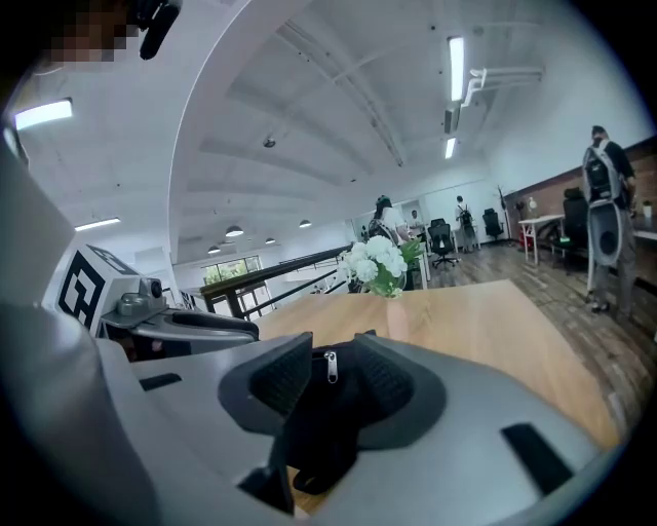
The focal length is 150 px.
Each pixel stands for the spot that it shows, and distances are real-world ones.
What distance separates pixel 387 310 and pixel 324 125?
146.05 inches

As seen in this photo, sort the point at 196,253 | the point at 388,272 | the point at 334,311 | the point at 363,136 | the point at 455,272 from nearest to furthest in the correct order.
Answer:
the point at 388,272, the point at 334,311, the point at 455,272, the point at 363,136, the point at 196,253

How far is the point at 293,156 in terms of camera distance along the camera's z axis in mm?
3497

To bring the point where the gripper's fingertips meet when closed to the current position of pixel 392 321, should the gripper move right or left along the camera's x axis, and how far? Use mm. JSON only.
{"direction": "right", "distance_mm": 176}

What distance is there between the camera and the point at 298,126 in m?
2.55

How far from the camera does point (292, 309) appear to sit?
2.826 ft

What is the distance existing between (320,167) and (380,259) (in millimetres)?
4950

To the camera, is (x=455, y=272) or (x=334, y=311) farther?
(x=455, y=272)

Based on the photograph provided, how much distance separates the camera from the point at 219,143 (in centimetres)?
227.1

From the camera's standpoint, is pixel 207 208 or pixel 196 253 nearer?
pixel 207 208

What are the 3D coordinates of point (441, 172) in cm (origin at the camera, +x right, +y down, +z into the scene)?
(361.1, -279.9, 399.7)

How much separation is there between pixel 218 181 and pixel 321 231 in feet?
13.05

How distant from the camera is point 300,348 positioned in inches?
3.46

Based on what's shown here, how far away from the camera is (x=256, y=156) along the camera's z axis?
10.121ft

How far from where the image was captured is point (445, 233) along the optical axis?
3050 millimetres

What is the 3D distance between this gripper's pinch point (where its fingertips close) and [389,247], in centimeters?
24.4

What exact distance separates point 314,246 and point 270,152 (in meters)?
3.69

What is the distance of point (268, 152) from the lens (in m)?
3.09

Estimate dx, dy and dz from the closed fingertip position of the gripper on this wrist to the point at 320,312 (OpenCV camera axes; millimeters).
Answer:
(-40, 211, 619)

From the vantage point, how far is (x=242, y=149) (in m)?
2.70

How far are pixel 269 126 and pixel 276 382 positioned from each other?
11.993 feet

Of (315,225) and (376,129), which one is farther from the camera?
(315,225)

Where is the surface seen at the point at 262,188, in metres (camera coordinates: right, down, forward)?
(-2.130, -2.186, 4.379)

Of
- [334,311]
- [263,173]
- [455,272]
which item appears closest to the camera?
[334,311]

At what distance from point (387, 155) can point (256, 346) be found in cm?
557.6

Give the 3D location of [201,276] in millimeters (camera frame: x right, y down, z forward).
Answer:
(-4842, 695, 4828)

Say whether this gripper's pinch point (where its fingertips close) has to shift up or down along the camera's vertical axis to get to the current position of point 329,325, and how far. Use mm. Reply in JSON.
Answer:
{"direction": "down", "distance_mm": 210}
